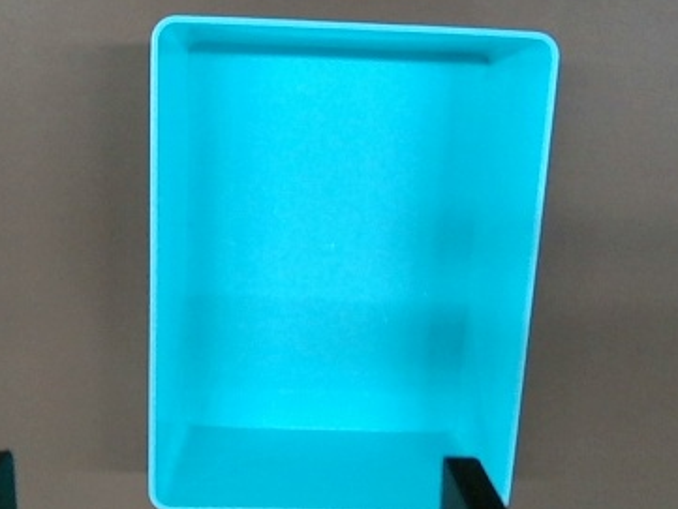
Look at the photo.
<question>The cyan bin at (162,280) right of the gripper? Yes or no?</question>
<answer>no</answer>
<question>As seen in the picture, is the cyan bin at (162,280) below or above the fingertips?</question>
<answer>The cyan bin at (162,280) appears above the fingertips in the picture.</answer>
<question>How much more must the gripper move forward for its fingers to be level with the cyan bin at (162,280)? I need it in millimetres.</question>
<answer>About 260 mm, forward only.</answer>
